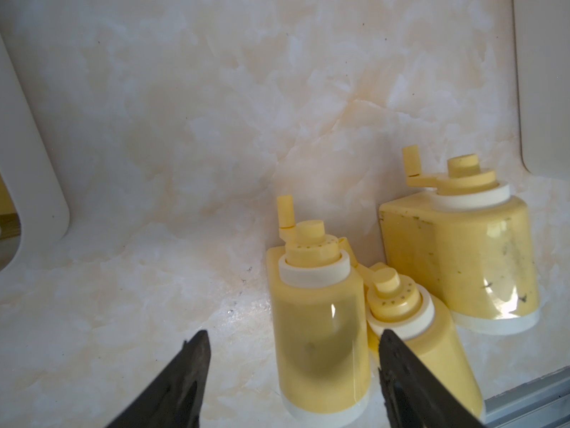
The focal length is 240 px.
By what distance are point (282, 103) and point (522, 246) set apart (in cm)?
15.4

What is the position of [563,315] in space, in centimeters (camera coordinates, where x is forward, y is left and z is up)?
(22.0, -27.0, -9.2)

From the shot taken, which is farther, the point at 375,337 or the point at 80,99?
the point at 80,99

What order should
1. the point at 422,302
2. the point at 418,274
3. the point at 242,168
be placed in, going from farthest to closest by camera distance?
the point at 242,168 → the point at 418,274 → the point at 422,302

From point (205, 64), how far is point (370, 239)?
167mm

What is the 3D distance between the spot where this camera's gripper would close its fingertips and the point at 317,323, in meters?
0.011

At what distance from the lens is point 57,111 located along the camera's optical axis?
155 mm

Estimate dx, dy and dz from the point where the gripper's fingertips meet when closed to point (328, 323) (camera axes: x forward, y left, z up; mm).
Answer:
(3, -13, 6)

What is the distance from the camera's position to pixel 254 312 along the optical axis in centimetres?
18.5

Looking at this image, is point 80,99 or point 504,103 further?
point 504,103

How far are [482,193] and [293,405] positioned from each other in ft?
0.414

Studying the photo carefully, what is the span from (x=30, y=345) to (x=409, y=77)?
1.048ft

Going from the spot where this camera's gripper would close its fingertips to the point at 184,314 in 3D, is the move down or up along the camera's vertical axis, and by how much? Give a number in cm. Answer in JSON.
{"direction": "down", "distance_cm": 1.9}

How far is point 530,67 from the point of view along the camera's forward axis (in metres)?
0.172

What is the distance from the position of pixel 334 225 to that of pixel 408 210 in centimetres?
5.5

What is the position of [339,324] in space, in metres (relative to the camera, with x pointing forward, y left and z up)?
(0.101, -0.023, -0.043)

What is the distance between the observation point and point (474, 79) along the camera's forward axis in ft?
0.593

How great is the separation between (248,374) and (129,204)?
0.146 meters

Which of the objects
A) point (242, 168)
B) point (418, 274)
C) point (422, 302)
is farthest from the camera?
point (242, 168)

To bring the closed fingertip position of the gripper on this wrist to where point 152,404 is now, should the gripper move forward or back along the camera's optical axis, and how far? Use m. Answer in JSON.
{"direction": "back", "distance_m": 0.031}

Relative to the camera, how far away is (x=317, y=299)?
10.0 centimetres

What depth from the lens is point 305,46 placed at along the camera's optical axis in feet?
0.541

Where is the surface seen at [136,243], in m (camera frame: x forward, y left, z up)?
(0.170, 0.101, -0.018)

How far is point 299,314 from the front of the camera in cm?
10.0

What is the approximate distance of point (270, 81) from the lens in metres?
0.165

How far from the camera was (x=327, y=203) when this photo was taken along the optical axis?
0.180 meters

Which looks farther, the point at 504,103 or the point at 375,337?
the point at 504,103
